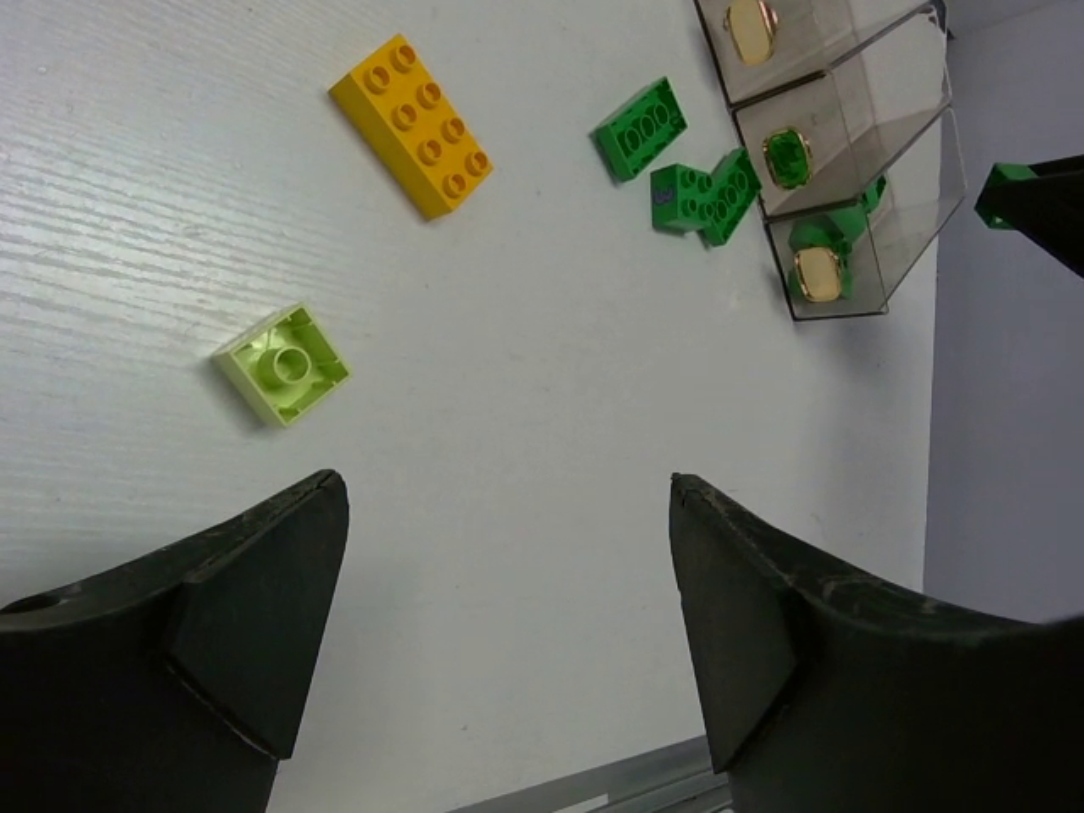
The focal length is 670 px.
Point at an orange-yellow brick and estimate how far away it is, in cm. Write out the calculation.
Pixel: (414, 126)
Edges: (379, 158), (449, 103)
Apparent size = sqrt((449 - 379)^2 + (158 - 103)^2) = 89 px
Real size: about 3.6 cm
Distance = focal length * real size / apparent size = 670 * 3.6 / 89 = 27.1 cm
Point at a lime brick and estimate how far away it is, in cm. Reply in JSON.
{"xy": [285, 363], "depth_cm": 23.5}
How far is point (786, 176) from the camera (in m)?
0.420
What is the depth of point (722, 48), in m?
0.414
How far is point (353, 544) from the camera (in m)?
0.266
